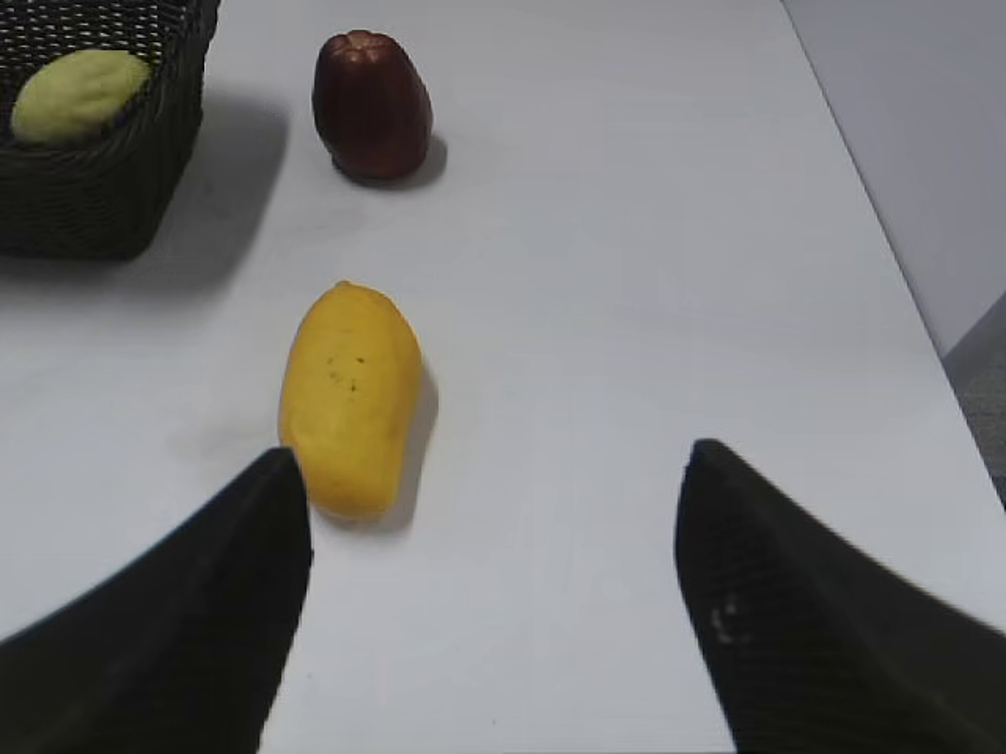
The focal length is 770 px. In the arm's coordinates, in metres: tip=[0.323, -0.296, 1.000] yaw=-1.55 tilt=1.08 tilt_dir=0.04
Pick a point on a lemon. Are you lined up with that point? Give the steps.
Lemon: at (77, 95)
Where the gripper would land, going straight down: below the image
Gap right in the image: about -0.241 m
Gap up in the image: about 0.342 m
Image right, in the arm's axes = (cos(yaw), sin(yaw)) = (cos(-1.55), sin(-1.55)) = (0.021, -1.000)
Image up, in the arm's axes = (-sin(yaw), cos(yaw)) = (1.000, 0.021)
Move = gap right * image right + gap up * image up = -0.241 * (0.021, -1.000) + 0.342 * (1.000, 0.021) = (0.337, 0.248) m
Target = tip + move = (0.323, -0.296) + (0.337, 0.248) = (0.660, -0.048) m
Distance to move = sqrt(0.337^2 + 0.248^2) = 0.418 m
Lined up (within 0.02 m)? 0.418 >= 0.02, so no
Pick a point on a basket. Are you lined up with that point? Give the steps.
Basket: at (110, 204)
Where the gripper would land, going straight down: below the image
Gap right in the image: about -0.205 m
Gap up in the image: about 0.260 m
Image right, in the arm's axes = (cos(yaw), sin(yaw)) = (cos(-1.55), sin(-1.55)) = (0.021, -1.000)
Image up, in the arm's axes = (-sin(yaw), cos(yaw)) = (1.000, 0.021)
Move = gap right * image right + gap up * image up = -0.205 * (0.021, -1.000) + 0.260 * (1.000, 0.021) = (0.256, 0.210) m
Target = tip + move = (0.323, -0.296) + (0.256, 0.210) = (0.579, -0.086) m
Distance to move = sqrt(0.256^2 + 0.210^2) = 0.331 m
Lined up (within 0.02 m)? 0.331 >= 0.02, so no
